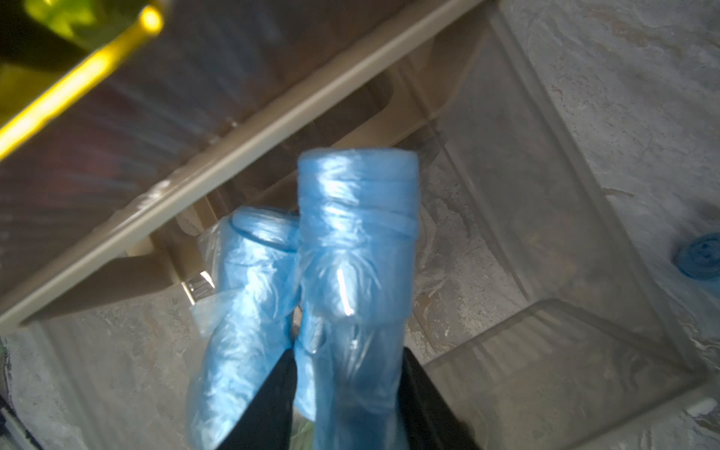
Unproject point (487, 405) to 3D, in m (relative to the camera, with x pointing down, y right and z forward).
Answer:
(0.136, 0.109, 0.197)

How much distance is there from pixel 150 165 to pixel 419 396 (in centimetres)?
9.7

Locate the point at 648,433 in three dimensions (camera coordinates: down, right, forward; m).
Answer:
(0.143, 0.215, 0.181)

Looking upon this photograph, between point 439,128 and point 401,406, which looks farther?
point 439,128

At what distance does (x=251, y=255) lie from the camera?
0.109 m

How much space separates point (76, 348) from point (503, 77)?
1.558 ft

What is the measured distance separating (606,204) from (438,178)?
0.129 meters

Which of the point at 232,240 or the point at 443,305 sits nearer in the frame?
the point at 232,240

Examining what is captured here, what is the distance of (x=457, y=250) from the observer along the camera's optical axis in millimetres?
210

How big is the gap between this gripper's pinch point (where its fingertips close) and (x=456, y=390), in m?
0.157

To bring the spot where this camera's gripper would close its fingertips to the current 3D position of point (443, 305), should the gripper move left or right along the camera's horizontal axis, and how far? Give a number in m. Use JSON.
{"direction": "right", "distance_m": 0.077}

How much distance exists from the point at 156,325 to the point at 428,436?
28.0 cm

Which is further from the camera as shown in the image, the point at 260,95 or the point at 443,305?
the point at 443,305

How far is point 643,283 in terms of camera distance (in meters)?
0.189

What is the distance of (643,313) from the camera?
0.187 m

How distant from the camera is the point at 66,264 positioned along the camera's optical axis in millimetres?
87

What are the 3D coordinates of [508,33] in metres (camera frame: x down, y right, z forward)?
(-0.151, 0.139, 0.217)

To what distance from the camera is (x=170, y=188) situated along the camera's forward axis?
0.084 meters

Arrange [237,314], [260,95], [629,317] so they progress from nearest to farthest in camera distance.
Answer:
[260,95], [237,314], [629,317]

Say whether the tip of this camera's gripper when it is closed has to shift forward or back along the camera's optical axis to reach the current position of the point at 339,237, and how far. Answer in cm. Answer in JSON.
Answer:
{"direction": "back", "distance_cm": 1.8}

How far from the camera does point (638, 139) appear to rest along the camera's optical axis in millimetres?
196

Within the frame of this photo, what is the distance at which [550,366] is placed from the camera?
0.634 ft

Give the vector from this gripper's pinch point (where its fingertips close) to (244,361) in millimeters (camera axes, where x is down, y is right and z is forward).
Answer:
(4, -44, 10)

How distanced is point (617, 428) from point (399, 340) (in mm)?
234

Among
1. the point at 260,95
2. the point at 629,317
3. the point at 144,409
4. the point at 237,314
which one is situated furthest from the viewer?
the point at 144,409

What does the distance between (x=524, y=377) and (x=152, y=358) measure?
0.330 metres

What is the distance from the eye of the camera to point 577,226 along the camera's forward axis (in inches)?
7.80
